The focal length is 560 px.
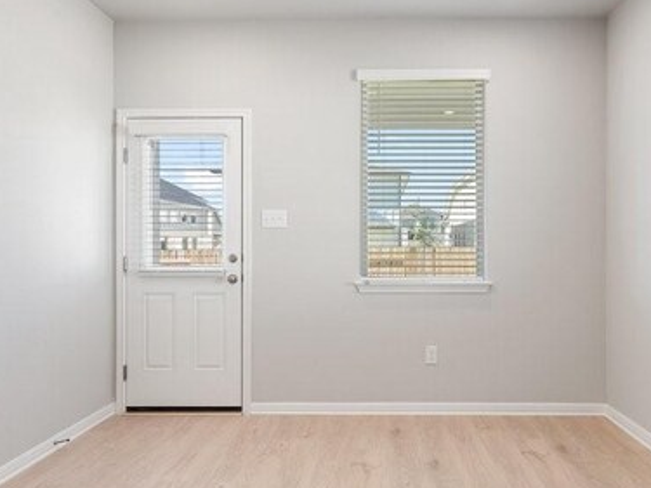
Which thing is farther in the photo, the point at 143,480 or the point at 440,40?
the point at 440,40

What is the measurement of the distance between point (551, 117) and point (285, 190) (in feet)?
5.98

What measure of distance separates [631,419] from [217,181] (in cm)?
298

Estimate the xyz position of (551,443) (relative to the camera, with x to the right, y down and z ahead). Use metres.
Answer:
(1.28, 1.13, 3.04)

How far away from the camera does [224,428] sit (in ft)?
11.4

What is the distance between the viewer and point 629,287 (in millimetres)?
3184

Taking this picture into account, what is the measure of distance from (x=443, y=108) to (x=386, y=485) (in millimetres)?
2334

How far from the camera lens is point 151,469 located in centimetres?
287

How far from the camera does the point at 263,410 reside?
3752mm

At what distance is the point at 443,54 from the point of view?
11.9ft

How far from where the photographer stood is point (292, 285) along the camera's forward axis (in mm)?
3749

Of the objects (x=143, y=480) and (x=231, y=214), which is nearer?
(x=143, y=480)

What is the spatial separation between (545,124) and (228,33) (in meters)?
2.19

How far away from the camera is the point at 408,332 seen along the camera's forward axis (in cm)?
367

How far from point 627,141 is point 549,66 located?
732 millimetres

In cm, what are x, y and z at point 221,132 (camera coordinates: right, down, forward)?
(-68, -74, 378)

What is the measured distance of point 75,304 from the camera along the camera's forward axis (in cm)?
342

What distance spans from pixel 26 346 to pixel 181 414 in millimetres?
1160

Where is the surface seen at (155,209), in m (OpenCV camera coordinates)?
(-1.12, -0.23, 3.85)

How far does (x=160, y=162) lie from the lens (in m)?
3.85

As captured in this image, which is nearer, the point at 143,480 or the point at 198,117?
the point at 143,480
